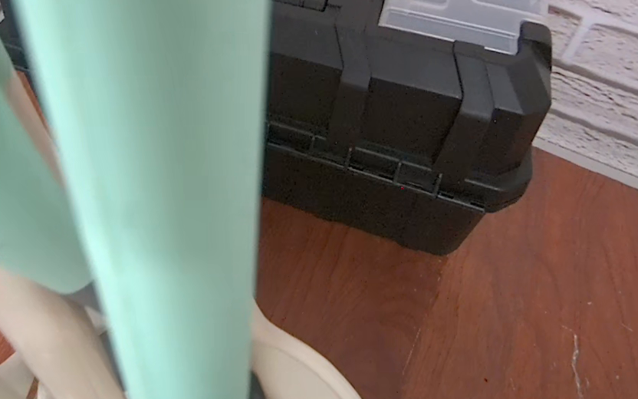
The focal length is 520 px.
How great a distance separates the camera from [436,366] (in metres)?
0.414

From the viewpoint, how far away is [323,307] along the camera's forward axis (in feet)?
1.378

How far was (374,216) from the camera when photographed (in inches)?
16.91

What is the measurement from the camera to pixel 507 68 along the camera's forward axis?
0.326 metres

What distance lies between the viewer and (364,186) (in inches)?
15.49

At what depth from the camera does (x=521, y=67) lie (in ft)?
1.074

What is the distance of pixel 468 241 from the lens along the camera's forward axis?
47.3 centimetres

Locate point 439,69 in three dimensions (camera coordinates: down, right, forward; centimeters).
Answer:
(-7.4, 6.7, 32.1)

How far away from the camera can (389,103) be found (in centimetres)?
32.7

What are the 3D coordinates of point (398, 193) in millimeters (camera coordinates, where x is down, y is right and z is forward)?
(-7, 51, 388)

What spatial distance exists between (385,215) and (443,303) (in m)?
0.076

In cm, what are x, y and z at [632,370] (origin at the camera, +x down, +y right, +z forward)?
(10.5, 20.8, 43.9)

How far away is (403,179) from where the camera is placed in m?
0.373
